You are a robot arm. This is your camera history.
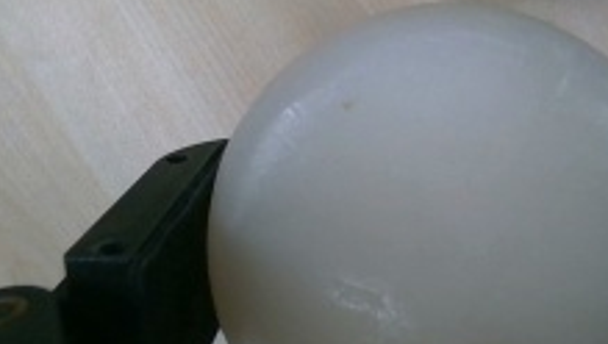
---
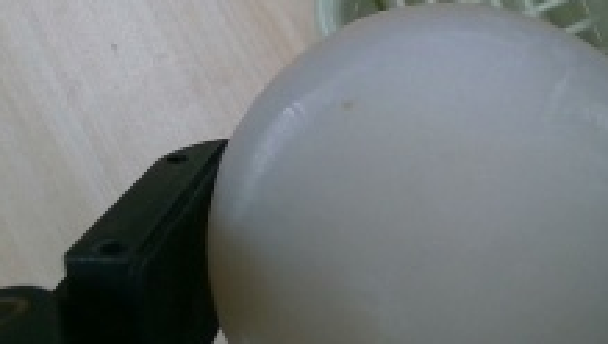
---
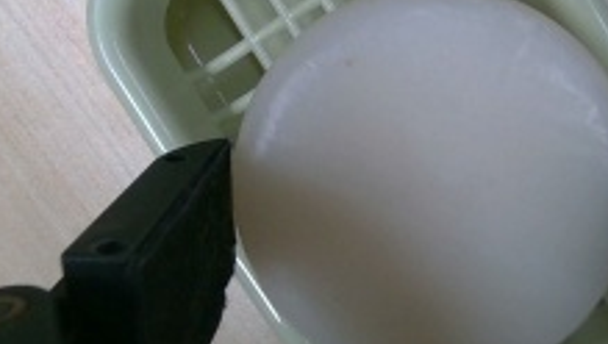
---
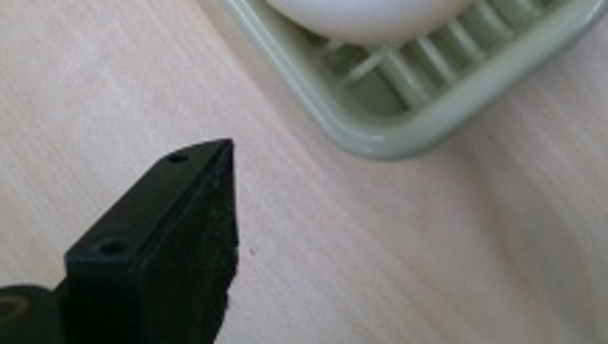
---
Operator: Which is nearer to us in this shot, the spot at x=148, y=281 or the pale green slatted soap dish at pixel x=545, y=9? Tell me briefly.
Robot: The spot at x=148, y=281, I think.
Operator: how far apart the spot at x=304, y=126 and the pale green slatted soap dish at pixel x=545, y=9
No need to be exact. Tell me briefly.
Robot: It comes to 75 millimeters.
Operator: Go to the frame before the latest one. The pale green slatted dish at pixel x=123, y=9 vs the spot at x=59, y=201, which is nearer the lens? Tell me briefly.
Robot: the pale green slatted dish at pixel x=123, y=9
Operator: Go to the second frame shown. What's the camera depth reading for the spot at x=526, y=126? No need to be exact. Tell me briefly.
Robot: I'd estimate 68 millimeters.
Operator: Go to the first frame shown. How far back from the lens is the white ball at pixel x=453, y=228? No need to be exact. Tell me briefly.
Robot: The white ball at pixel x=453, y=228 sits about 70 millimeters away.
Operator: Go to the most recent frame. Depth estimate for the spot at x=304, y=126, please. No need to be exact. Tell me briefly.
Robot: About 179 millimeters.
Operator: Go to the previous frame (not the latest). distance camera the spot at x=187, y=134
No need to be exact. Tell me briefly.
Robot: It's 119 millimeters away.
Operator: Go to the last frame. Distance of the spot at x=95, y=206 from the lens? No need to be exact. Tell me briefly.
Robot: 196 millimeters, roughly.
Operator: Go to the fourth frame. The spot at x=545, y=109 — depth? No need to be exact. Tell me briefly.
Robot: About 163 millimeters.
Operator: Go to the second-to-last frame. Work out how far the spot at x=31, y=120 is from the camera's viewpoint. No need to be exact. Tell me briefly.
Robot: 159 millimeters or so.
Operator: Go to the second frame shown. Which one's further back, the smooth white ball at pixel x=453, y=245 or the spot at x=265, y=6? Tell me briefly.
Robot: the spot at x=265, y=6
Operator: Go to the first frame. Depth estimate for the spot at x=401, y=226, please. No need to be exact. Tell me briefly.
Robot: It's roughly 72 millimeters from the lens.
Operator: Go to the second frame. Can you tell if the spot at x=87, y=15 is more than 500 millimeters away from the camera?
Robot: no
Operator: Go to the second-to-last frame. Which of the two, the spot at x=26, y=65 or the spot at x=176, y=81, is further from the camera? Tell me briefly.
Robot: The spot at x=26, y=65 is the more distant one.
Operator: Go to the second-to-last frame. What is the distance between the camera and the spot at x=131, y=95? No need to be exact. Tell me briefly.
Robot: Around 117 millimeters.
